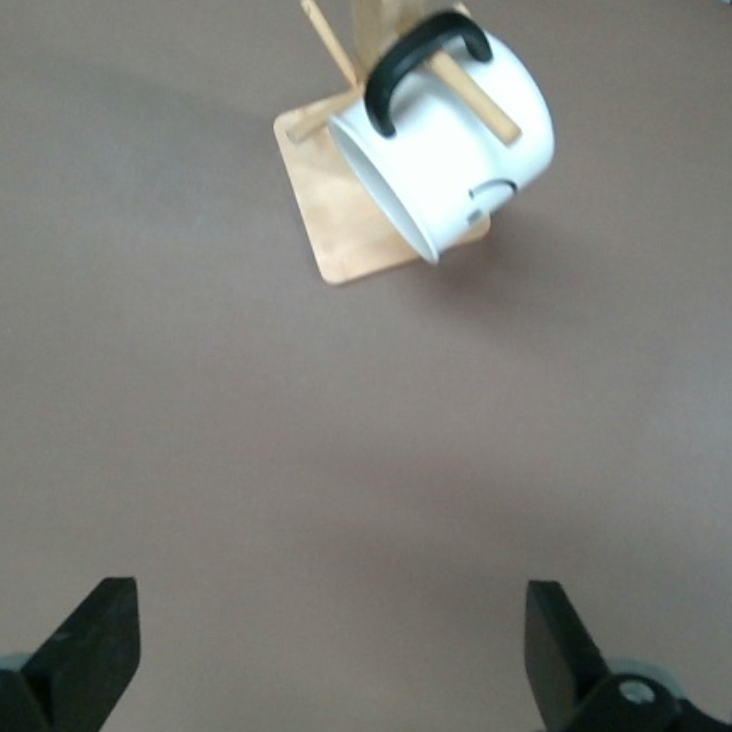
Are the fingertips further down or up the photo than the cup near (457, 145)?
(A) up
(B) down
(B)
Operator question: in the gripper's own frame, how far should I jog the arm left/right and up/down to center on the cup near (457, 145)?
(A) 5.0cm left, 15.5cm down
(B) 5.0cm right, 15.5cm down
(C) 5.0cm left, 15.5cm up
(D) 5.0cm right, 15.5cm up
(D)
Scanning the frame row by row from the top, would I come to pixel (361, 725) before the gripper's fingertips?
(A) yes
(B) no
(B)
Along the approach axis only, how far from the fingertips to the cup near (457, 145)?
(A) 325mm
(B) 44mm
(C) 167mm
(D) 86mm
(C)
